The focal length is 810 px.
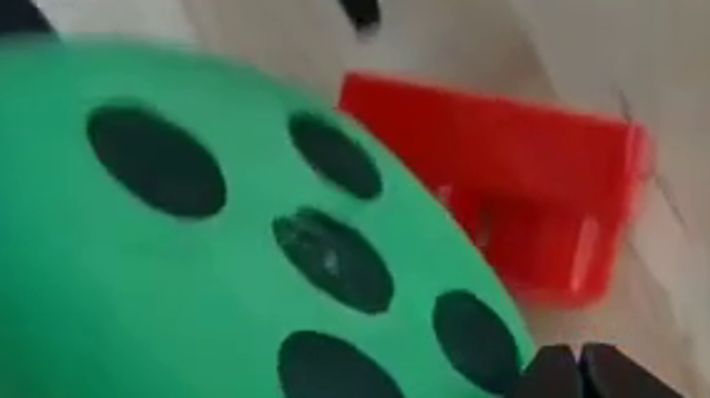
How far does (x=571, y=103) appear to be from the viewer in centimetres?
18.9

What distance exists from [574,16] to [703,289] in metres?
0.07

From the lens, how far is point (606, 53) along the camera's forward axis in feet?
0.62

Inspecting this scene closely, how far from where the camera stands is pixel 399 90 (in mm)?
172

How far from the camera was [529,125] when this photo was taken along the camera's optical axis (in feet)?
0.52

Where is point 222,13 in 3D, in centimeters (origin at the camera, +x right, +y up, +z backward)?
(-3.4, 5.0, -23.4)

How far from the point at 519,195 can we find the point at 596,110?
0.04 meters

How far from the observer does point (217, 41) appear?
0.766 feet

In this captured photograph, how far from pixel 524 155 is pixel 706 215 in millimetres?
47

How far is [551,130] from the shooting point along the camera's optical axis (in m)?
0.16

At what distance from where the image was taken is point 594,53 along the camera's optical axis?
189mm

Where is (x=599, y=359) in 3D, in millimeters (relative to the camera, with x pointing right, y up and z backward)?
(30, -20, -96)

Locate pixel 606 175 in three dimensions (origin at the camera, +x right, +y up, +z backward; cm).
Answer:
(4.8, 0.5, -15.2)

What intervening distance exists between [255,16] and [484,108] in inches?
3.51

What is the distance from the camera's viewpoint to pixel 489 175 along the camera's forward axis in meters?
0.16

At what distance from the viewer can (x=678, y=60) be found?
18.0 cm
